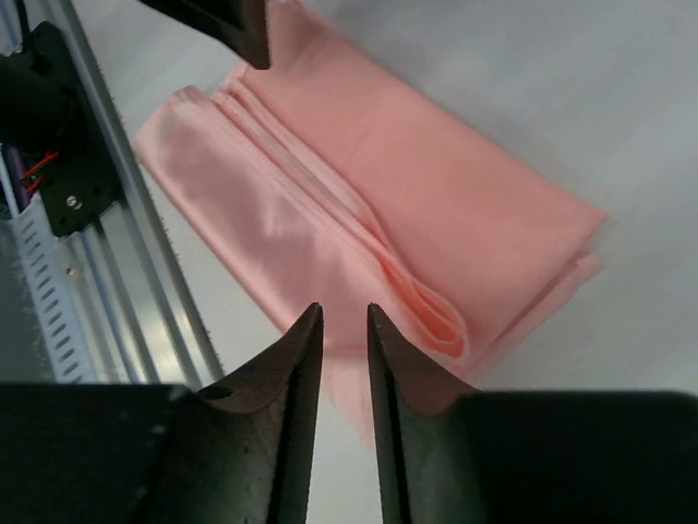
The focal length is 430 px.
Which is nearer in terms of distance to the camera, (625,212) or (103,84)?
(625,212)

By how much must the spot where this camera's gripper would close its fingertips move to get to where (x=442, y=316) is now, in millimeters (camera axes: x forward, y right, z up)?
(68, 49, -10)

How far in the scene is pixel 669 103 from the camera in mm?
199

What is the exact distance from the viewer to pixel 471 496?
3.7cm

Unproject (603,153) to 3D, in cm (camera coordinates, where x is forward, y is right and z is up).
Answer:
(20.6, 12.3, 5.3)

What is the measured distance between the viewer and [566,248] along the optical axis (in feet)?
0.678

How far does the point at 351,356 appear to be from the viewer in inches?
9.41

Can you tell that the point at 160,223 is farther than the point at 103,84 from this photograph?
No

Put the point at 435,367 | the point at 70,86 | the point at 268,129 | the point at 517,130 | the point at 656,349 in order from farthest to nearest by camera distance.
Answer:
the point at 70,86 → the point at 268,129 → the point at 517,130 → the point at 656,349 → the point at 435,367

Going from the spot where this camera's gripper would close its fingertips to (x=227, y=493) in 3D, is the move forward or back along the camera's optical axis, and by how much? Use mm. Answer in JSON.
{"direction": "back", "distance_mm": 99}

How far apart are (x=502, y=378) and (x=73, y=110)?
369 millimetres

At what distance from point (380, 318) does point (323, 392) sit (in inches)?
5.09

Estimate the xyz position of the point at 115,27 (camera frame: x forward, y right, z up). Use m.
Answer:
(0.353, -0.197, 0.195)

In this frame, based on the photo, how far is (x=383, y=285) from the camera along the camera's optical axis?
9.30 inches

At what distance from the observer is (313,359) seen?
0.369 feet

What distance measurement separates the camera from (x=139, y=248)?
31.0 cm

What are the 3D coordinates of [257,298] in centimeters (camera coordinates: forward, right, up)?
(26.7, -5.8, -2.3)

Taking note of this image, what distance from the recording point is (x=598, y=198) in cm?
20.4

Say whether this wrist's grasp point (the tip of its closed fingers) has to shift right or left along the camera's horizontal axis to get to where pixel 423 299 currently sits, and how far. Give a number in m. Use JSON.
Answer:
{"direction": "right", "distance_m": 0.041}

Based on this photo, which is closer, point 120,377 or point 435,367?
point 435,367

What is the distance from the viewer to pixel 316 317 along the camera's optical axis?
0.430 ft

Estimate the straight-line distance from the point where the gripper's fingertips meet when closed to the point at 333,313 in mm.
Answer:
98

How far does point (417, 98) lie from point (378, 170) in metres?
0.047

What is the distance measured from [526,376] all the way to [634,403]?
0.190 metres

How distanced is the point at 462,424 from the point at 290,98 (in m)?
0.273

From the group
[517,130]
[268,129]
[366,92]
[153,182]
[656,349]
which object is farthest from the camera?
[153,182]
